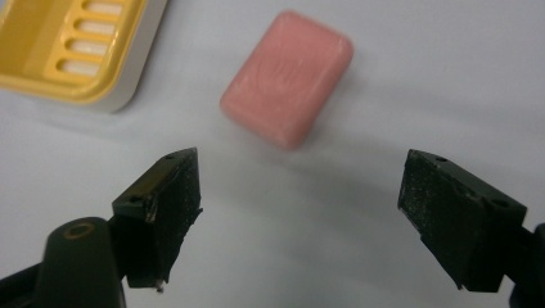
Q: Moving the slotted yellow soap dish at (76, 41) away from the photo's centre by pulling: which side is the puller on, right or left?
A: left
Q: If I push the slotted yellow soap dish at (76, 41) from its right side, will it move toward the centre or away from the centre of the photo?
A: away from the centre
